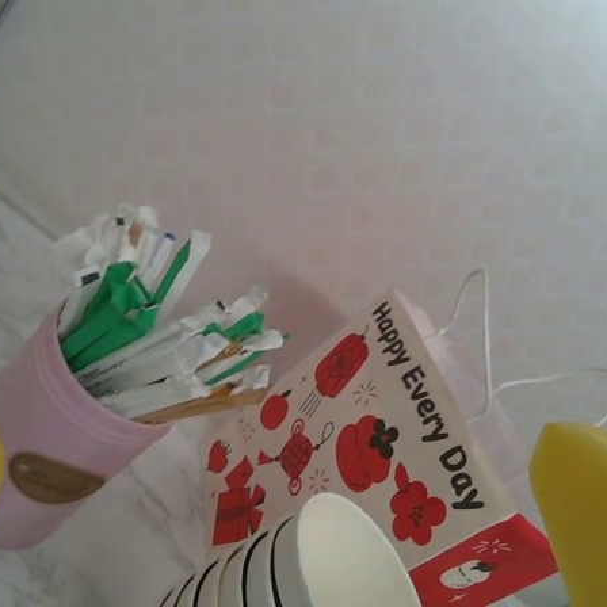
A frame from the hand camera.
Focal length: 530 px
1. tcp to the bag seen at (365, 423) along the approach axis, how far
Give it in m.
Along the gripper's pointing direction, the bag seen at (365, 423) lies ahead of the fingertips by 0.236m.
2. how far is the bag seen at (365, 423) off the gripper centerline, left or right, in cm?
The left/right displacement of the bag seen at (365, 423) relative to the tool tip is 7.4cm right.
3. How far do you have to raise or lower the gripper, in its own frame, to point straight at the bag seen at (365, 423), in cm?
In the end effector's frame, the vertical correction needed to align with the bag seen at (365, 423) is 22.7cm down.
